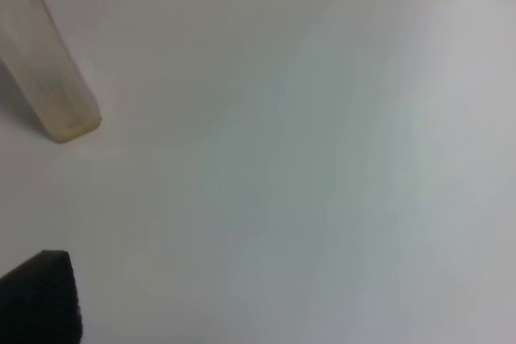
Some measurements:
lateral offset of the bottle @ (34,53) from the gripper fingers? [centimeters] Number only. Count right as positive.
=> -20.6
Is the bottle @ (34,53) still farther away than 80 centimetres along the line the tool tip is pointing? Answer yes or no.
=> No
